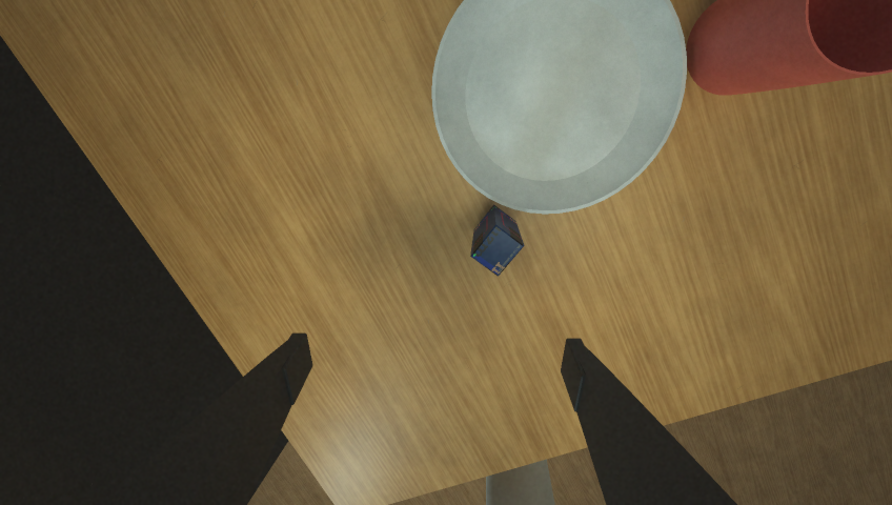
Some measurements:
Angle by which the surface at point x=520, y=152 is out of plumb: 90 degrees
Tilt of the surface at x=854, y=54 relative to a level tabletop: 90 degrees
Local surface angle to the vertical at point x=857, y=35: 1 degree
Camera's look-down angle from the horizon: 72 degrees
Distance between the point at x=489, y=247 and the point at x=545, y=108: 4.6 in
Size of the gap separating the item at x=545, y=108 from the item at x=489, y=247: 0.2 in
